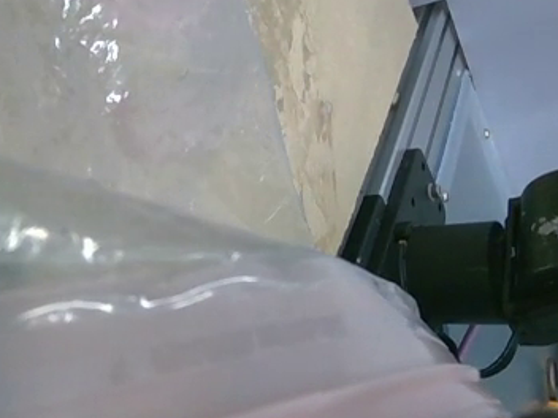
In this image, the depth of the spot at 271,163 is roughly 14.1 in.
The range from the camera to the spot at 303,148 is 15.5 in.
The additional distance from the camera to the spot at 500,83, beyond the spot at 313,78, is 11.1 in.
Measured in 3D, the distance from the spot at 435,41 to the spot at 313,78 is 9.8 in.
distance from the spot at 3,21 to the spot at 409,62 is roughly 17.3 in
